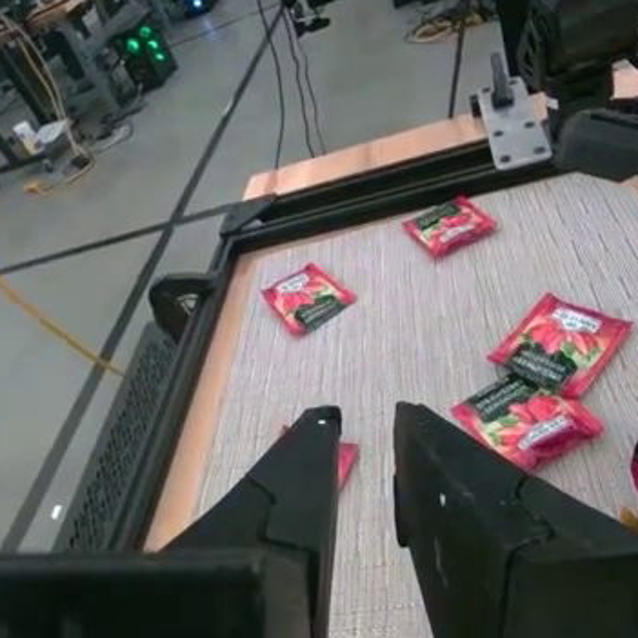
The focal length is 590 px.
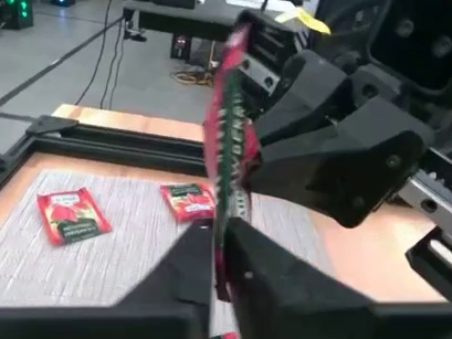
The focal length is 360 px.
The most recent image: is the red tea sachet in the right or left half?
left

